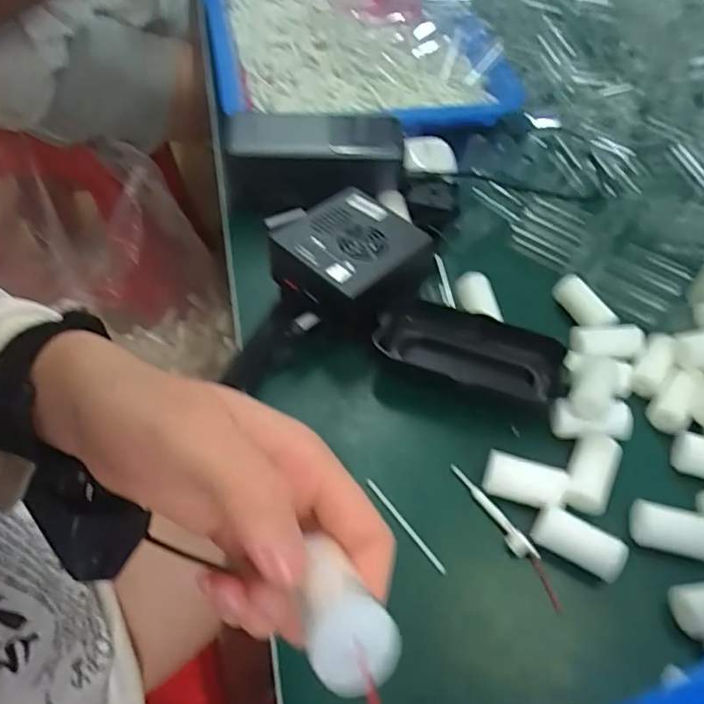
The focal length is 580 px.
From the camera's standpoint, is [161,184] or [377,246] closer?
[377,246]

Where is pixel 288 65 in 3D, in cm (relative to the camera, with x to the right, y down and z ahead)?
(-5.9, -27.3, 56.8)

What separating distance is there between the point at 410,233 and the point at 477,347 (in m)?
0.082

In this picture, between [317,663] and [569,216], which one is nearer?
[317,663]

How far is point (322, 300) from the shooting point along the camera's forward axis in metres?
0.351

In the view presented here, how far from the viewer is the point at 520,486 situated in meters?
0.300

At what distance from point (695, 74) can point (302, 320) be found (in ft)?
1.611

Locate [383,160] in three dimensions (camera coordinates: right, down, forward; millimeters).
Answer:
(24, -139, 425)

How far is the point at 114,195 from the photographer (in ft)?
3.327

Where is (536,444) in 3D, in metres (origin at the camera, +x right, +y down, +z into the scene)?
(0.108, 0.054, 0.329)

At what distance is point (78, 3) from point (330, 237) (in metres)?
0.710

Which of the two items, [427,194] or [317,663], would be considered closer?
[317,663]

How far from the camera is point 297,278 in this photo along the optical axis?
1.188 feet

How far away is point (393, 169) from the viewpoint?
42.8 centimetres

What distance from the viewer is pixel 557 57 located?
0.548m

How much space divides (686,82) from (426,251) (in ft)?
1.293

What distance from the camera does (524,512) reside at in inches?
11.69

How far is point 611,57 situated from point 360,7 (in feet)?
0.899

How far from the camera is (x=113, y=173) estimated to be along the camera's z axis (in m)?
0.974

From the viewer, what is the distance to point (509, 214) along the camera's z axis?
44.5 centimetres

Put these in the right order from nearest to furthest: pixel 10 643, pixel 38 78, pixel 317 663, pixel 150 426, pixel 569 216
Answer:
pixel 317 663 < pixel 150 426 < pixel 10 643 < pixel 569 216 < pixel 38 78

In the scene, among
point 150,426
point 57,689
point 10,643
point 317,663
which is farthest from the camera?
point 57,689

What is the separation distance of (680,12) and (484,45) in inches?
9.26
